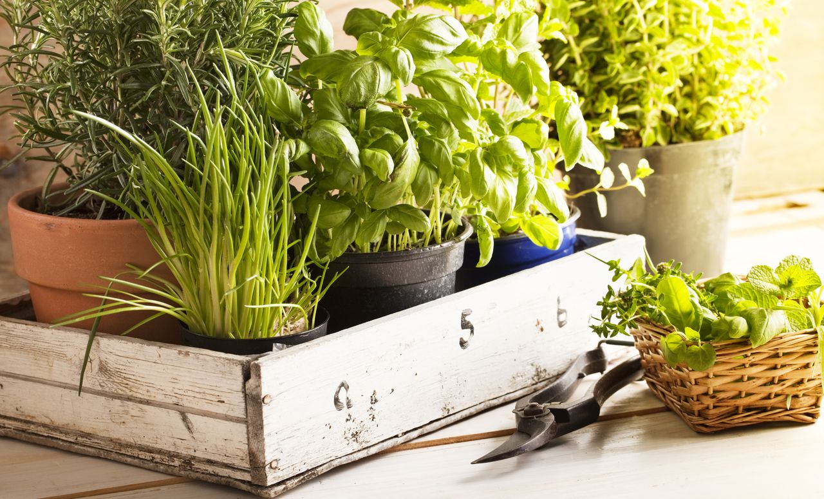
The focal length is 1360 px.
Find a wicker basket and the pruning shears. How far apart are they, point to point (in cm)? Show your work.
Wicker basket: pixel (738, 380), depth ≈ 105.6 cm
Pruning shears: pixel (558, 407), depth ≈ 107.2 cm
Difference across the image ≈ 13.9 cm
Depth difference = 107.2 − 105.6 = 1.6 cm
Distance = √(difference across the image² + depth difference²) = √(13.9² + 1.6²) = 14.0 cm
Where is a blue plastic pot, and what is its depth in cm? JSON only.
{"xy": [514, 255], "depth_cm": 121.0}
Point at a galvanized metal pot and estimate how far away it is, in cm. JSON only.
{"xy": [671, 201], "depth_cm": 139.9}
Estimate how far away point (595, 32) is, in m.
1.405
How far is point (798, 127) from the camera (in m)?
1.802
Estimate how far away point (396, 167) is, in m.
1.009
